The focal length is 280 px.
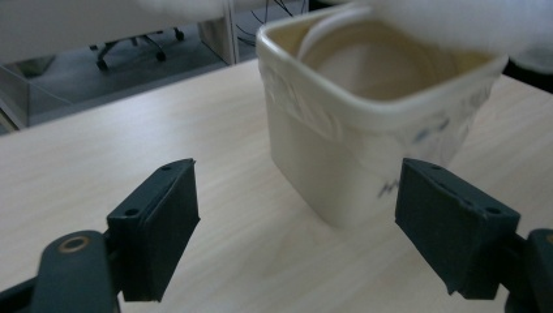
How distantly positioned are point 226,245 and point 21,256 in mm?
187

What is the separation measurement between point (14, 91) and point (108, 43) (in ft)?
2.194

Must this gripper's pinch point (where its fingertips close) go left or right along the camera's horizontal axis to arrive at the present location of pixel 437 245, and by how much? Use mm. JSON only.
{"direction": "right", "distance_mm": 35}

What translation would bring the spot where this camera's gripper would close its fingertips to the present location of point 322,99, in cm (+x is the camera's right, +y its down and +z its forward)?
(2.2, -4.7, 8.2)

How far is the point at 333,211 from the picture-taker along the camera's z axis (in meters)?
0.265

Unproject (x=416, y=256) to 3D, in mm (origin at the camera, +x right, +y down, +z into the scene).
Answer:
(128, 91, 258)

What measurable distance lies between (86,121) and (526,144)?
0.594m

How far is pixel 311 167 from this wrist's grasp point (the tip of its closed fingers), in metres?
0.148

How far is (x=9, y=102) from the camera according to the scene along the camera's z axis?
4.469ft

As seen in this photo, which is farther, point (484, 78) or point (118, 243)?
point (484, 78)

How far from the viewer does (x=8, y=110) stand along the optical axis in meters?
1.331

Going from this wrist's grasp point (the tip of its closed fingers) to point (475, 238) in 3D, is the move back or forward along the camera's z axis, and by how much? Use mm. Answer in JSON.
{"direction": "back", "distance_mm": 49}

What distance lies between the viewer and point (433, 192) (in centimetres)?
7.8

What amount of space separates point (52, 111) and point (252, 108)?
164.8 centimetres

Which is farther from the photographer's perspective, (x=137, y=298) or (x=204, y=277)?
(x=204, y=277)

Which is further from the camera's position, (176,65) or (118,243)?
(176,65)

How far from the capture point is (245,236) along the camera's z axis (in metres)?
0.271

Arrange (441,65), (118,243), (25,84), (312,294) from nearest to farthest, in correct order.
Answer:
(118,243), (312,294), (441,65), (25,84)

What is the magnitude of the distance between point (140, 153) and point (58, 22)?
133.8cm

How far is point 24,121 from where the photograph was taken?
1427 mm

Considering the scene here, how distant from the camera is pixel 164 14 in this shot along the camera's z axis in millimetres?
1476

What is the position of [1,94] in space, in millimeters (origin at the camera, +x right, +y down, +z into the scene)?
(-1291, -293, 1324)

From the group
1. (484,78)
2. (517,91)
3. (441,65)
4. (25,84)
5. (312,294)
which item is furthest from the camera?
(25,84)

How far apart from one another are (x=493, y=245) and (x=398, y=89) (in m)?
0.265

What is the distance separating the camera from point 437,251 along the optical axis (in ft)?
0.253

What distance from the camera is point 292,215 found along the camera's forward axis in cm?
28.8

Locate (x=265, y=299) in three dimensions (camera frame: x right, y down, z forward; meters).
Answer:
(-0.009, 0.117, 0.231)
